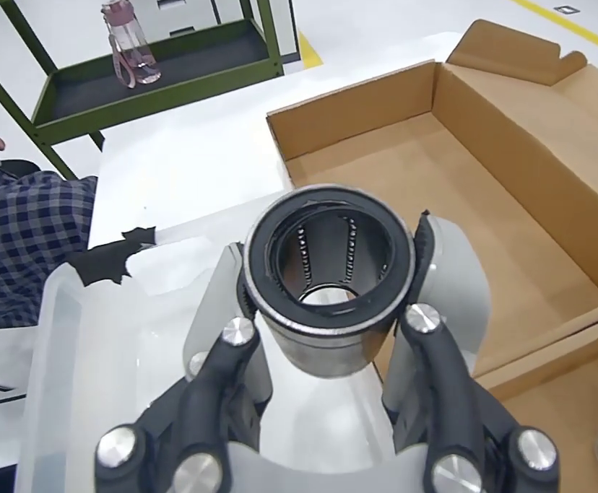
The surface at (217, 19) — depth? Round it. Reply in plain English.

It's roughly 1.78 metres from the lens.

Work out which of the surface at (18, 297) and the green shelf cart at (107, 19) is closer to the camera. Reply in plain English.

Pretty sure it's the surface at (18, 297).

How far from the camera would you say the surface at (490, 271) is? Round it. Reply in plain English.

Estimated at 0.29 metres.

How far back from the lens is the surface at (471, 43)? Round it. Reply in plain English.

I'd estimate 0.37 metres.

What depth does the camera see the surface at (547, 28) at? Round it. Reply in plain English.

Approximately 1.70 metres.

Let me know the depth of the surface at (168, 162). Round it. Reply in plain English.

Its depth is about 0.49 metres.

